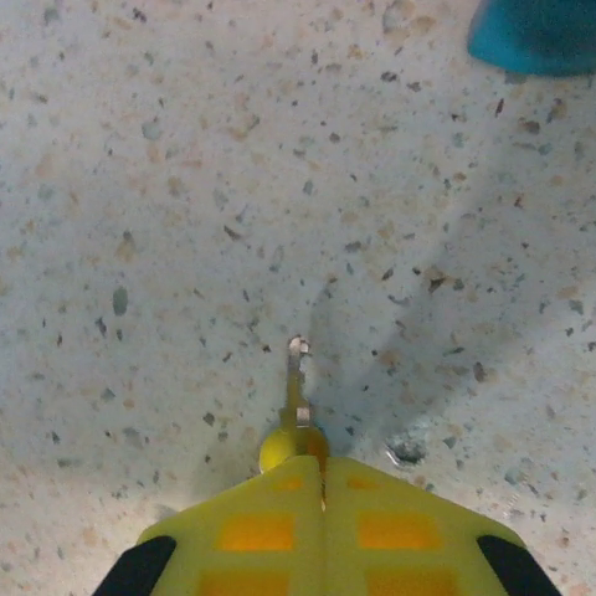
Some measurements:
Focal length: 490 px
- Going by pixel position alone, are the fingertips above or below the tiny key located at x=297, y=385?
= below
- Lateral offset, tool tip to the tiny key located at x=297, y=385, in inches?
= 0.2 left
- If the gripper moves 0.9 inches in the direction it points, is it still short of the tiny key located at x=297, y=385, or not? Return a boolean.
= false
